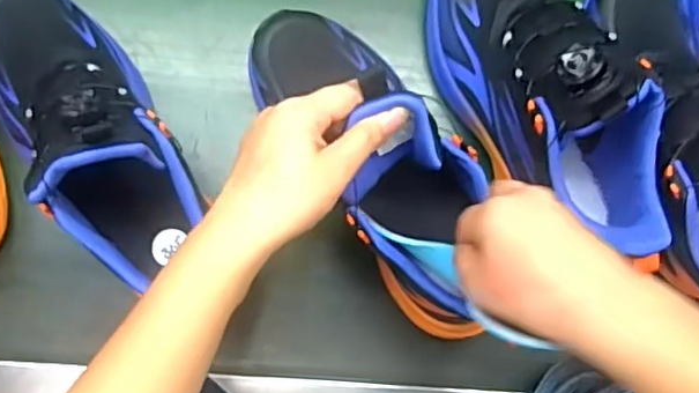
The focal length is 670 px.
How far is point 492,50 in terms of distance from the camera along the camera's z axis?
478 mm

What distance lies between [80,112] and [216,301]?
5.10 inches

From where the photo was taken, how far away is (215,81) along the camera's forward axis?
52.7 centimetres

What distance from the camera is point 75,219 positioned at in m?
0.410

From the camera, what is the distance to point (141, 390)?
11.68 inches

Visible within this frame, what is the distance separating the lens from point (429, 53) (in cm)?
53.2

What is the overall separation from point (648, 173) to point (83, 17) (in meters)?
0.388

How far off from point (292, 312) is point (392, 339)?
80 mm

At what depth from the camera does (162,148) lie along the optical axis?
401 mm

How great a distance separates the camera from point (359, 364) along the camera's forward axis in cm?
50.8

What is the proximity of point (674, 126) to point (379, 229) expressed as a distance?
0.206 metres

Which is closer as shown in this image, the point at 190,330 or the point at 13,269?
the point at 190,330

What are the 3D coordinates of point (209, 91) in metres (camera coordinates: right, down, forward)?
(-0.107, -0.076, 0.525)

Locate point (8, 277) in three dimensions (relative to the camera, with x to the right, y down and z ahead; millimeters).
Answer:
(-262, 64, 507)

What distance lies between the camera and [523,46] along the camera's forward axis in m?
0.456

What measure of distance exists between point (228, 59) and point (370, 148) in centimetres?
20.5

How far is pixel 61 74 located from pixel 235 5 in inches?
6.17

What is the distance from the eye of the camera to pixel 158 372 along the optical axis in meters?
0.301

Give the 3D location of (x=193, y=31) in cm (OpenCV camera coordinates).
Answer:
(-11.9, -12.1, 53.0)

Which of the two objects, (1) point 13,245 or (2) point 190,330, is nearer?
(2) point 190,330
